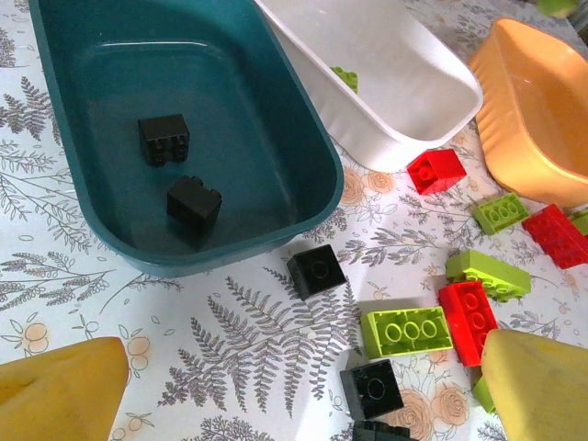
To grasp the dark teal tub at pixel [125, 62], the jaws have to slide left.
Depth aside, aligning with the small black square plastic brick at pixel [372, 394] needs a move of 5 cm to the right and 13 cm down.
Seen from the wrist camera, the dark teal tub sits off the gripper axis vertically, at 6 cm up.
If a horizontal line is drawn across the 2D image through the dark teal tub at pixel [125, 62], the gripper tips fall below it.
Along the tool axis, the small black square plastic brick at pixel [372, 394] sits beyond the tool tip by 9 cm.
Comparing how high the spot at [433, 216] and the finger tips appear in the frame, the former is higher.
